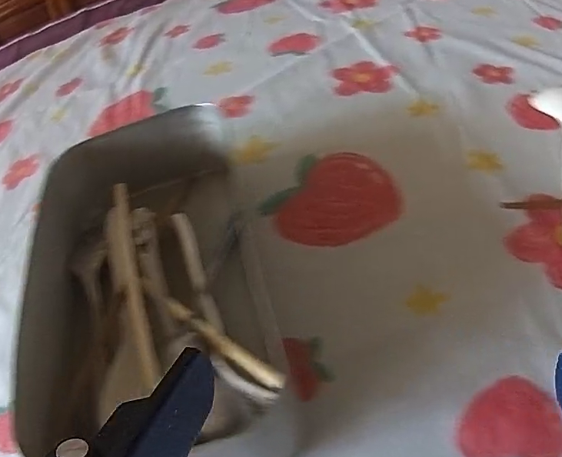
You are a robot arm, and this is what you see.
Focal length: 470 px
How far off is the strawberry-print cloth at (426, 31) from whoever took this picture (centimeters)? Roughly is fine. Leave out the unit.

41

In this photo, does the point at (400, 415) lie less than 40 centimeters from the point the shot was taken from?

yep

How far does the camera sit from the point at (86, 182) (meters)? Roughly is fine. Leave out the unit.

0.30

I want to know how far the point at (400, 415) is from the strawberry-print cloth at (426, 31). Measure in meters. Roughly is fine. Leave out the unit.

0.36

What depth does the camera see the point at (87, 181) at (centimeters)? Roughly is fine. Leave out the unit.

30

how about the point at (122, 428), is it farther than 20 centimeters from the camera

nope

